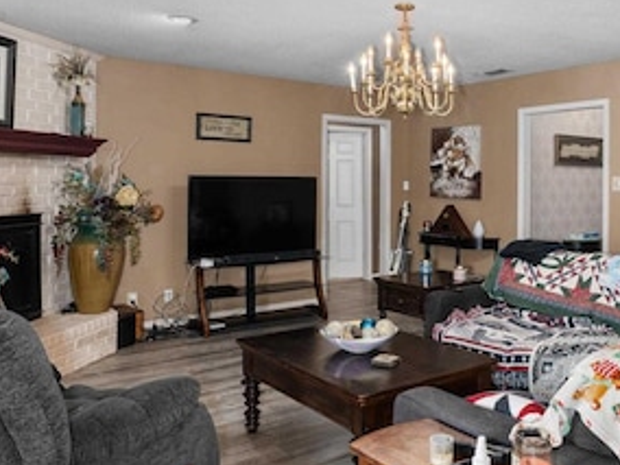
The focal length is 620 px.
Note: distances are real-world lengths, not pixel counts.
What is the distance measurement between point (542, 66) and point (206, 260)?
132 inches

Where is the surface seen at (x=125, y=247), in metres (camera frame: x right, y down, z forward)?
(-1.39, 0.10, 5.21)

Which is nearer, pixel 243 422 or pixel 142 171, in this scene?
pixel 243 422

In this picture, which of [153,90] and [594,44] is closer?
[594,44]

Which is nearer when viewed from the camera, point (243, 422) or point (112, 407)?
point (112, 407)

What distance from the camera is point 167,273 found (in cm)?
587

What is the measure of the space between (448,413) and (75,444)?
110 centimetres

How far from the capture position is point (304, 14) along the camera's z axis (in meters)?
3.75

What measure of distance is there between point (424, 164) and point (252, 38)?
3008mm

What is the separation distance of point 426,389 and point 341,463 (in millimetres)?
1169

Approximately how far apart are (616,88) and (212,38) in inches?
127

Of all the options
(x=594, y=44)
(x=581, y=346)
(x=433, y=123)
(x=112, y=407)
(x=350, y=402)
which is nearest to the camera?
(x=112, y=407)

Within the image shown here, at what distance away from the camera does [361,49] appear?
15.1ft

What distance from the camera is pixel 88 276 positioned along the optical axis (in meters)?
4.92

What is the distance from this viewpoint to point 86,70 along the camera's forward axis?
519 centimetres

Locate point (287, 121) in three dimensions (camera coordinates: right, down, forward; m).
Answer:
(-0.19, -1.13, 6.34)

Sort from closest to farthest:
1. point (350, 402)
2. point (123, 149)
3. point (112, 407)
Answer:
point (112, 407) < point (350, 402) < point (123, 149)

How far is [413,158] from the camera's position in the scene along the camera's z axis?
7.04m

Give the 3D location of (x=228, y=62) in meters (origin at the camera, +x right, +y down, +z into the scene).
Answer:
(-0.66, -1.47, 5.43)

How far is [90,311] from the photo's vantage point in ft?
16.4

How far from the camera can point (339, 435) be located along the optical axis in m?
3.33

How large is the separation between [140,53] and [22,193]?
1389 millimetres

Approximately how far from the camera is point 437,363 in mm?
2859
